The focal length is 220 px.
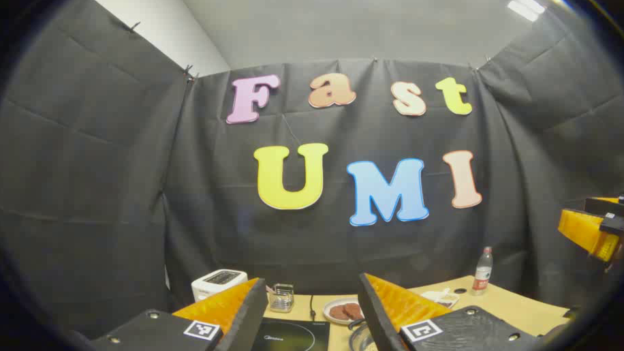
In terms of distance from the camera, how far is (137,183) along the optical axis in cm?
82.5

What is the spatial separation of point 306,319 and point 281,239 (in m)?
0.429

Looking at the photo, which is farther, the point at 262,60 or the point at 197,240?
the point at 262,60

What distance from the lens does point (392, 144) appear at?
101.6 centimetres

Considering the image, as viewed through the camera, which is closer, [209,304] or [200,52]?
[209,304]

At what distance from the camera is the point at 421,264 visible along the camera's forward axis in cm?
85.7

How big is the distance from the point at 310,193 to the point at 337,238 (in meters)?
0.265

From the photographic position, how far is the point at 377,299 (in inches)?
4.14

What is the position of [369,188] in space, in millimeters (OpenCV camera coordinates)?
(262, 68, 966)

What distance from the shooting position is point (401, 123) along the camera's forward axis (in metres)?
1.043

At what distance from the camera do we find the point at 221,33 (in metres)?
2.062

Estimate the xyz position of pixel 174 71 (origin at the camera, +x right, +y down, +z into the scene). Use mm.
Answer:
(-993, -842, 1160)

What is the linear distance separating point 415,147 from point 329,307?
914mm

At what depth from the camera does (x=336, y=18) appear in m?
1.933

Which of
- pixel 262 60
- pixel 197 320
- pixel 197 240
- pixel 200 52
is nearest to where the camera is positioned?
pixel 197 320

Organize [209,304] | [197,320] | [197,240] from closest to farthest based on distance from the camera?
[197,320] → [209,304] → [197,240]

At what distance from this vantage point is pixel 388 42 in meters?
2.174

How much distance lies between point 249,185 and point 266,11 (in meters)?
2.393

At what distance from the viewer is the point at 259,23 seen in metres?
1.998

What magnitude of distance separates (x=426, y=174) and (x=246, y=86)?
47.14 inches

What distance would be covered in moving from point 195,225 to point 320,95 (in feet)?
3.429

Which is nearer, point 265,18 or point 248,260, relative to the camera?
point 248,260

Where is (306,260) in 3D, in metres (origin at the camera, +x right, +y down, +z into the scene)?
(-0.023, 0.436, 0.922)
